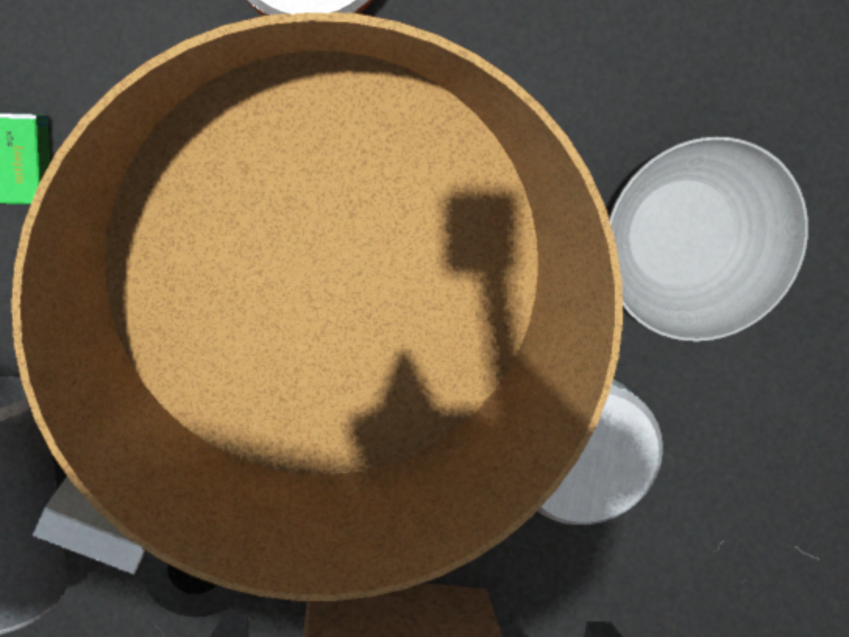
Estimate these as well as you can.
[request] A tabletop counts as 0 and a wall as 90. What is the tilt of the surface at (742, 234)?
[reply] 36 deg.
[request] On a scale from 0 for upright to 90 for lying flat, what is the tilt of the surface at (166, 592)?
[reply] 89 deg.
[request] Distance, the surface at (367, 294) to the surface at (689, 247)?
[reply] 18.4 cm.
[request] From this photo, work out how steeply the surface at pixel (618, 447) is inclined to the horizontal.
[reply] 0 deg.
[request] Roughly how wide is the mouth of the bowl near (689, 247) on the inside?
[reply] 10.6 cm.
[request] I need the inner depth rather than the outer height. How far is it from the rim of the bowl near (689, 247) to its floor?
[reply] 2.9 cm.
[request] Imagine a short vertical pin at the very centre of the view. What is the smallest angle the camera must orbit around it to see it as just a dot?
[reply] 17 deg.
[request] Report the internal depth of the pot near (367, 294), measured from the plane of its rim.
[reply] 11.2 cm.
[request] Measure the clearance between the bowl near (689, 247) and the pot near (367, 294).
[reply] 2.5 cm.
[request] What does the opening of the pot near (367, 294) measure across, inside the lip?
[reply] 24.4 cm.
